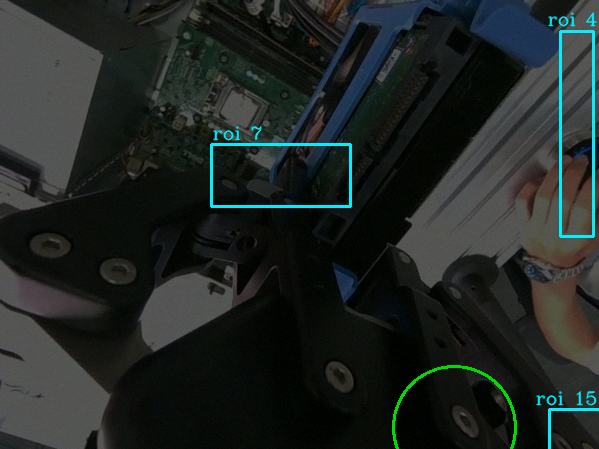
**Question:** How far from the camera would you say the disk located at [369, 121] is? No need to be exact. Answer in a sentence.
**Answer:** I'd estimate 121mm.

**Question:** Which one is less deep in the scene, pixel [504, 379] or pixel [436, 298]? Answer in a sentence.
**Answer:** That's pixel [504, 379].

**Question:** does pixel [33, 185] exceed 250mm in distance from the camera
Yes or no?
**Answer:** yes

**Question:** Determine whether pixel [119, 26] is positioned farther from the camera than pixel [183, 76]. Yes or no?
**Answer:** no

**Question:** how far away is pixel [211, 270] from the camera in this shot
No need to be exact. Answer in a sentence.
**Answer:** I'd say 361mm.

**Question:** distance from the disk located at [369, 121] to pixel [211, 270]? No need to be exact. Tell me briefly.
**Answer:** approx 275mm

